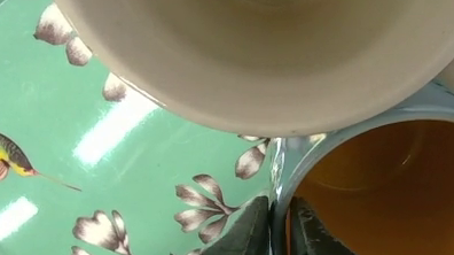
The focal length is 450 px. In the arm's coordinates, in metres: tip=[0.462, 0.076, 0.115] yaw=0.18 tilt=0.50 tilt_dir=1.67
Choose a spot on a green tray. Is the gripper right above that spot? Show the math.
Green tray: at (0, 64)
Spot straight below the gripper: (276, 209)
Gap right in the picture ≈ -0.138 m
Gap up in the picture ≈ 0.031 m
Picture right, in the arm's axes = (cos(yaw), sin(yaw)) = (cos(0.18), sin(0.18)) = (0.984, 0.179)
Picture up, in the arm's axes = (-sin(yaw), cos(yaw)) = (-0.179, 0.984)
Move = gap right * picture right + gap up * picture up = -0.138 * (0.984, 0.179) + 0.031 * (-0.179, 0.984) = (-0.141, 0.006) m
Goal = tip + move = (0.462, 0.076) + (-0.141, 0.006) = (0.321, 0.082) m
Distance to move = sqrt((-0.141)^2 + 0.006^2) = 0.141 m
Lined up (within 0.02 m)? 0.141 >= 0.02, so no
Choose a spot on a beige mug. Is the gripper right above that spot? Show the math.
Beige mug: at (273, 2)
Spot straight below the gripper: (276, 209)
Gap right in the picture ≈ 0.002 m
Gap up in the picture ≈ 0.061 m
Picture right, in the arm's axes = (cos(yaw), sin(yaw)) = (cos(0.18), sin(0.18)) = (0.984, 0.179)
Picture up, in the arm's axes = (-sin(yaw), cos(yaw)) = (-0.179, 0.984)
Move = gap right * picture right + gap up * picture up = 0.002 * (0.984, 0.179) + 0.061 * (-0.179, 0.984) = (-0.009, 0.060) m
Goal = tip + move = (0.462, 0.076) + (-0.009, 0.060) = (0.453, 0.136) m
Distance to move = sqrt((-0.009)^2 + 0.060^2) = 0.061 m
Lined up (within 0.02 m)? 0.061 >= 0.02, so no
